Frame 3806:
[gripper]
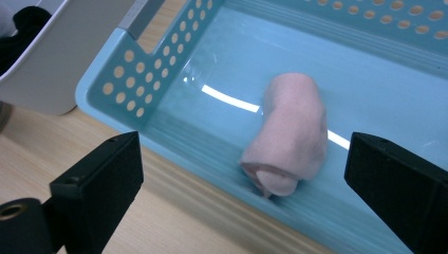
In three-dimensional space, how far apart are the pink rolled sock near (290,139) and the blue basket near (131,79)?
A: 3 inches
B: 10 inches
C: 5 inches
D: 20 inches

C

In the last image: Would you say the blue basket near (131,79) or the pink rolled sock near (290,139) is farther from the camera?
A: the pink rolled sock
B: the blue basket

B

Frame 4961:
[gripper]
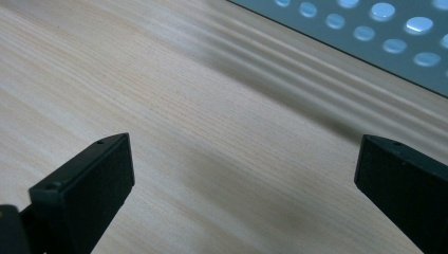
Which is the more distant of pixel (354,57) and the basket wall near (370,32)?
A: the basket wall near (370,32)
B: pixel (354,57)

B

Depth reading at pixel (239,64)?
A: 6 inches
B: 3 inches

A

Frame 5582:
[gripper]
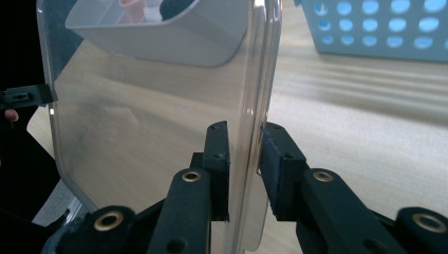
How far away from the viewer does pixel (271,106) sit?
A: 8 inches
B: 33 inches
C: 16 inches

A

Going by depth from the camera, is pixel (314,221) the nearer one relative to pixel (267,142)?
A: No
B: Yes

B

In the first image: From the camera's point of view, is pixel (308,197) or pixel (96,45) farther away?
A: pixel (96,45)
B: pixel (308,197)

A

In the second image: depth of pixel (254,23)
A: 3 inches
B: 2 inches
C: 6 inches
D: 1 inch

C

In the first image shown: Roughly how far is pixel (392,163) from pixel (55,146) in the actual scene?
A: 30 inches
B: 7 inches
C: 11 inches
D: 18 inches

C

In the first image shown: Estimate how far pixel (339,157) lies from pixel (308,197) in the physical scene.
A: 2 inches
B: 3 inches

A

